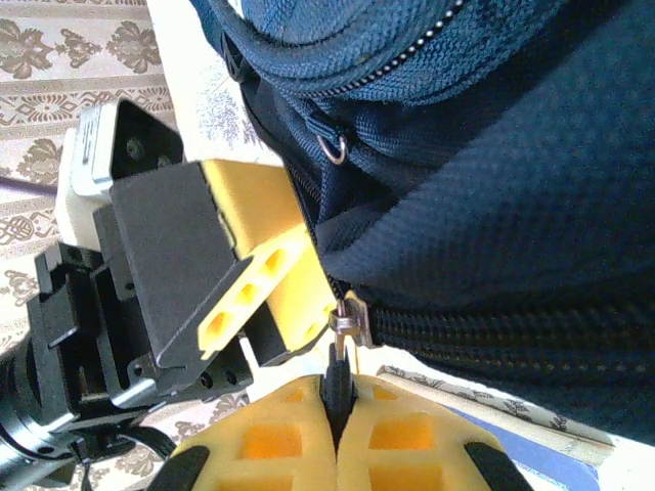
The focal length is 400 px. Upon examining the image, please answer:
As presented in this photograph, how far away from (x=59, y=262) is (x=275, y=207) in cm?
7.7

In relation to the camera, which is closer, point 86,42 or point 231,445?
point 231,445

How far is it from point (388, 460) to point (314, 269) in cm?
11.3

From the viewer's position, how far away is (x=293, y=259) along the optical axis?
0.402 ft

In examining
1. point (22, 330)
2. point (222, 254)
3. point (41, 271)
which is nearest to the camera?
point (222, 254)

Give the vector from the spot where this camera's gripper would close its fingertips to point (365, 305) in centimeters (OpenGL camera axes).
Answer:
(0.7, 2.2, 0.0)

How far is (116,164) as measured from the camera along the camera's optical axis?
0.532ft

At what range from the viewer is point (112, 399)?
109mm

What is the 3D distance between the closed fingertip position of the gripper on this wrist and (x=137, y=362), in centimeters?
5.7

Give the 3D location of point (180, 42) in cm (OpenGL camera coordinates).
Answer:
(-15.9, 21.6, -42.1)

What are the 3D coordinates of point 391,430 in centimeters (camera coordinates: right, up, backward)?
(1.1, -3.3, -7.1)

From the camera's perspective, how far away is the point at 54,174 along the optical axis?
0.51 meters

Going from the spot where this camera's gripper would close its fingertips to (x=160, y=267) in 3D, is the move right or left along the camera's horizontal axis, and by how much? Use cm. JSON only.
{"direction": "left", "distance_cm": 4.8}

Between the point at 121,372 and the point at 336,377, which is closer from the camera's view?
the point at 336,377

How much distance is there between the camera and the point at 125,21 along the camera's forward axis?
54.1cm

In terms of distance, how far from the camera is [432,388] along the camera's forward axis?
0.21m

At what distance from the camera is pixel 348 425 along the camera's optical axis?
68mm

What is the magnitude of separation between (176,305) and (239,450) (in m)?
0.05

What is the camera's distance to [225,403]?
25.07 inches

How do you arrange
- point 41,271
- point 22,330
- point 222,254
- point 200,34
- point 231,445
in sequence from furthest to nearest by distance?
point 22,330 → point 200,34 → point 41,271 → point 222,254 → point 231,445

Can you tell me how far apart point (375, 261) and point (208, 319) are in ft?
0.17

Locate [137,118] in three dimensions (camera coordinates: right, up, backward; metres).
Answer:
(-0.086, 0.057, -0.177)

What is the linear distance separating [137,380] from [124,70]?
1.857 ft

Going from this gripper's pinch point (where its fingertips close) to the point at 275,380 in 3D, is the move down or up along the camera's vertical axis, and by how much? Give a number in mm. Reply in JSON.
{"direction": "down", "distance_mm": 114}

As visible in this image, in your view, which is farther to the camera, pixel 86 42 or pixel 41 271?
pixel 86 42

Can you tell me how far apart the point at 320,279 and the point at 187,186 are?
0.236 ft

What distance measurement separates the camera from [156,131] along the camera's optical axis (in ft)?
0.61
